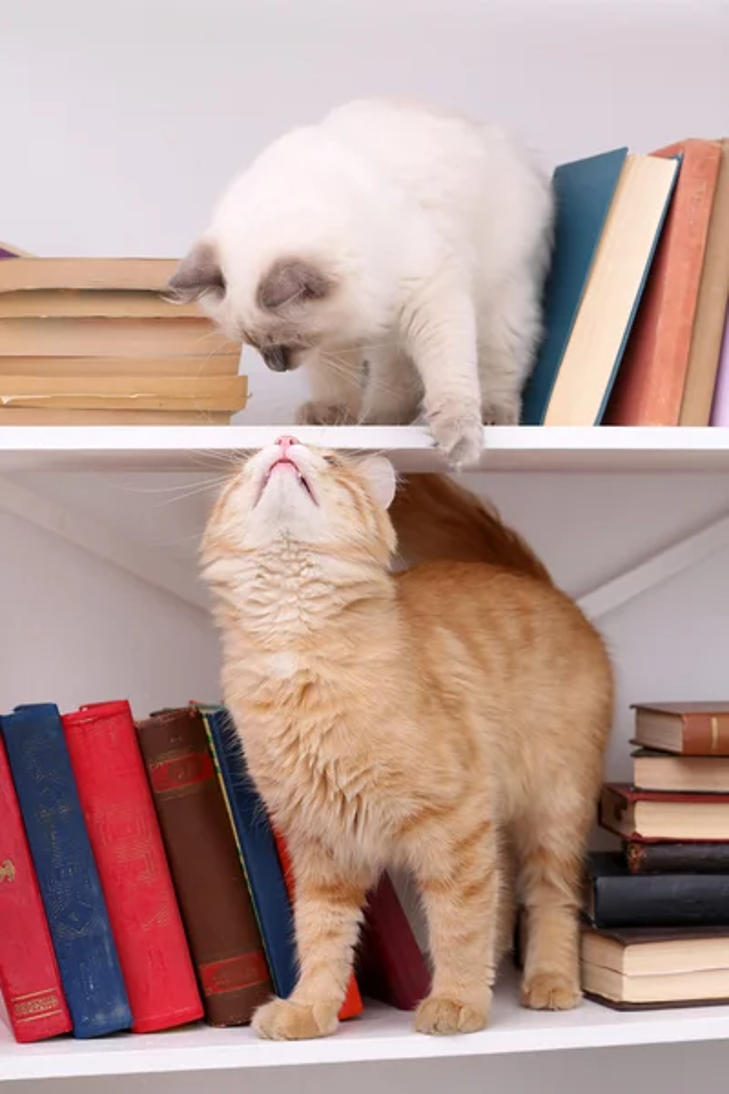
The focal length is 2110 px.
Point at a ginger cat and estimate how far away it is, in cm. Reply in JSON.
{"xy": [405, 722], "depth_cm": 134.4}
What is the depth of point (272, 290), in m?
1.353
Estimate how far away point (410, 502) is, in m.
1.545
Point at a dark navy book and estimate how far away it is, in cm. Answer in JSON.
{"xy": [256, 850], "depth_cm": 139.3}
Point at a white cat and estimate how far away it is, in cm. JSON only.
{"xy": [385, 268], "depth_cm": 139.5}
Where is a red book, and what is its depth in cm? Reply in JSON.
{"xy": [133, 866], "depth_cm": 136.2}
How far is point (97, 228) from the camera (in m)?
1.617
